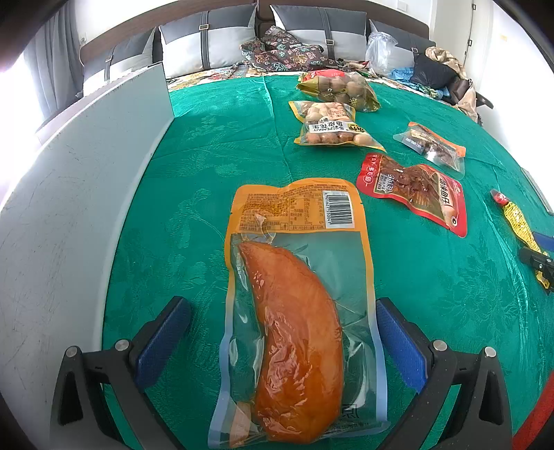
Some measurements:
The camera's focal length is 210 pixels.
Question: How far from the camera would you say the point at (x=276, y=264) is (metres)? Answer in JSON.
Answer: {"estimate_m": 0.106}

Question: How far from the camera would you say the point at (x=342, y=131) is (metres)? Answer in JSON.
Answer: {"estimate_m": 0.190}

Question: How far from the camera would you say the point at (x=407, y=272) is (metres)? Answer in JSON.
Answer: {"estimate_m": 0.126}

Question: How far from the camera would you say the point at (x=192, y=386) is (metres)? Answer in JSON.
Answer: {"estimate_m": 0.088}

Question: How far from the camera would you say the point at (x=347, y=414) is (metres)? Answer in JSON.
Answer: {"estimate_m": 0.076}

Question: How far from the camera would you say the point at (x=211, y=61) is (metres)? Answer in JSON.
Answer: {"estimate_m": 0.816}

